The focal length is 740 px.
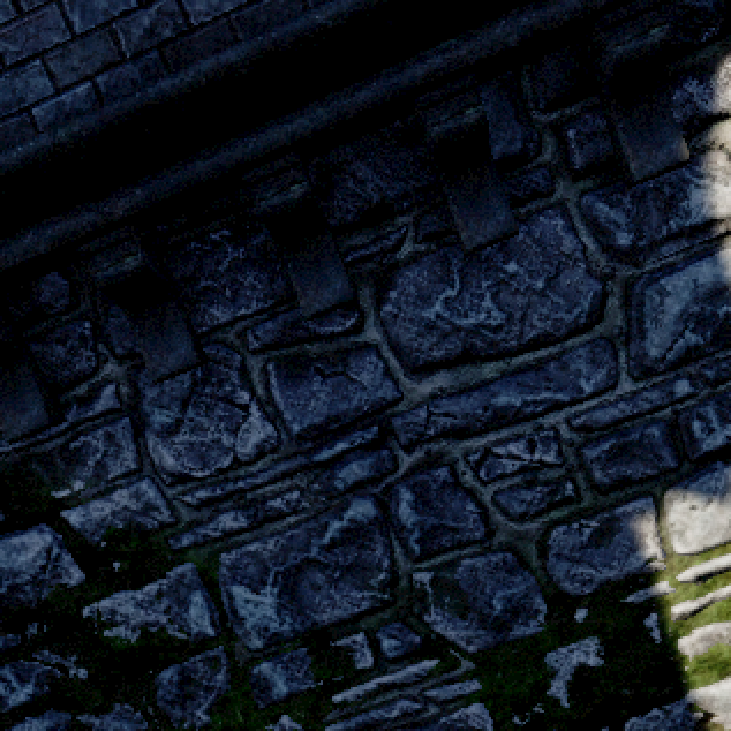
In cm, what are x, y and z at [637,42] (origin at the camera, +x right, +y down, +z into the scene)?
(140, -160, 406)

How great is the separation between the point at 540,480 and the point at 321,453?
142 cm

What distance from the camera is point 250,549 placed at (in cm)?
478

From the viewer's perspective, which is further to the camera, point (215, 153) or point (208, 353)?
point (208, 353)

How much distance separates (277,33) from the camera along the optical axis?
155 inches

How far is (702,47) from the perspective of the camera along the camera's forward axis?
4.40 m

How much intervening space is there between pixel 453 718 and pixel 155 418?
288 cm

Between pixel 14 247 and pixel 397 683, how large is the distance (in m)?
3.58

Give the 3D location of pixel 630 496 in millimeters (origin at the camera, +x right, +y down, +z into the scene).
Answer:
(1719, 871, 4653)

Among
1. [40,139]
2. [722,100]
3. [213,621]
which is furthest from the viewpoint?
[213,621]

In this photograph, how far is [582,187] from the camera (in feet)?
14.7

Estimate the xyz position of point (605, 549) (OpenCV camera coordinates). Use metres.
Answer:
(1.59, 1.23, 4.70)

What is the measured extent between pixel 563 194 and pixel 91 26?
104 inches

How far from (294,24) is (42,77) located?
1303 mm

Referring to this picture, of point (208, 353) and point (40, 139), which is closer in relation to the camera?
point (40, 139)

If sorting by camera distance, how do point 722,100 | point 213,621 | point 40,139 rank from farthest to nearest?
point 213,621 → point 722,100 → point 40,139

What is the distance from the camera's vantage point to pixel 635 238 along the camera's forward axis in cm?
451

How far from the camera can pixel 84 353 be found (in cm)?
469

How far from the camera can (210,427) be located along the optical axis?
185 inches

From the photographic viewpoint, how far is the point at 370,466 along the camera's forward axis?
4.69 metres

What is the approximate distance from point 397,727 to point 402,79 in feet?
13.3

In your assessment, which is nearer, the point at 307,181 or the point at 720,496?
the point at 307,181

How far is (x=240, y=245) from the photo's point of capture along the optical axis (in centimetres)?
459
